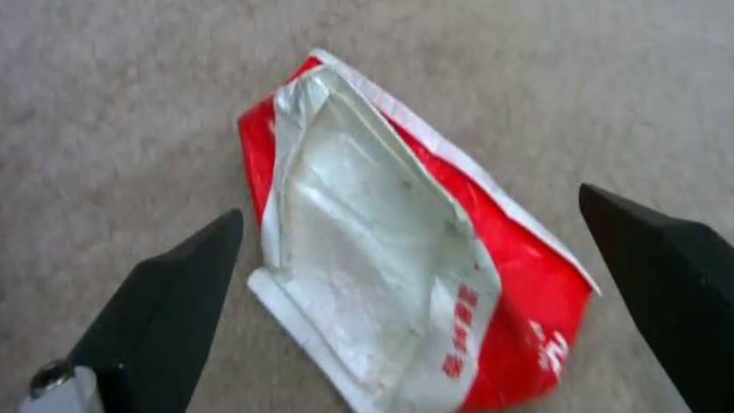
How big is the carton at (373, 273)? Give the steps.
Physical size ≈ 10.4 cm
Edge pixels: (298, 342), (485, 172)
Size in pixels = √((485 − 298)² + (342 − 172)²) = 253 px
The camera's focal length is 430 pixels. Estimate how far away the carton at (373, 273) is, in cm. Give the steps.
Depth = focal length × physical size / size in pixels = 430 × 10.4 / 253 = 17.7 cm
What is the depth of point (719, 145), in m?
0.270
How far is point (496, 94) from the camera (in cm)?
25.3
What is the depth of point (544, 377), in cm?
16.4
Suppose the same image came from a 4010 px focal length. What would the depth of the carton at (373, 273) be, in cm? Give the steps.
Depth = focal length × physical size / size in pixels = 4010 × 10.4 / 253 = 164.8 cm
